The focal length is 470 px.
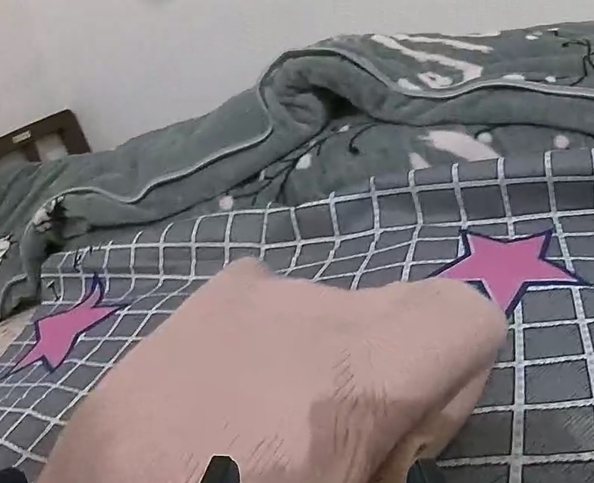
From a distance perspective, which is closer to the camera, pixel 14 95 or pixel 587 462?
pixel 587 462

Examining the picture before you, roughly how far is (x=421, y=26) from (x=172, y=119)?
2.008ft

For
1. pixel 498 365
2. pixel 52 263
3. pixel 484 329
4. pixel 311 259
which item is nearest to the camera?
pixel 484 329

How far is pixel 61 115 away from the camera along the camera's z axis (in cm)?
116.3

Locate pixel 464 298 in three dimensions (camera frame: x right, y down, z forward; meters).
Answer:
(0.083, 0.026, 0.221)

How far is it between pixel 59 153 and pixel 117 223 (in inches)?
29.20

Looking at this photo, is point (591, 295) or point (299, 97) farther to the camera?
point (299, 97)

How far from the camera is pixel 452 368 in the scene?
0.180 m

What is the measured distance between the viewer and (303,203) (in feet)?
1.598

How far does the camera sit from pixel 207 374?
219 mm

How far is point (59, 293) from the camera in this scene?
0.586 metres

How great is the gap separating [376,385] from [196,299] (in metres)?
0.186

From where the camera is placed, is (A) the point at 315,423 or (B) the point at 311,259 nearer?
(A) the point at 315,423

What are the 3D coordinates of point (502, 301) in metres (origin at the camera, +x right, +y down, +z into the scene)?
(0.140, 0.036, 0.297)

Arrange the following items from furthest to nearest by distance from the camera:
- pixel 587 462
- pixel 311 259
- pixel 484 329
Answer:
pixel 311 259 → pixel 484 329 → pixel 587 462

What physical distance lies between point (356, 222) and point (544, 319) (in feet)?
0.747

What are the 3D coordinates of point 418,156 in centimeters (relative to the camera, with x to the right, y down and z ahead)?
(11.5, -8.6, 44.3)

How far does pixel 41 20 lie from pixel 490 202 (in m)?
1.309

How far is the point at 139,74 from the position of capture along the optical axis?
1.064 m

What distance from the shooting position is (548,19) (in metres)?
0.635

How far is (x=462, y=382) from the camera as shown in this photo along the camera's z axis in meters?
0.185

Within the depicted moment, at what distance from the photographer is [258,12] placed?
2.874ft

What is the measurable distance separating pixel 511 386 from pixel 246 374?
13.9cm
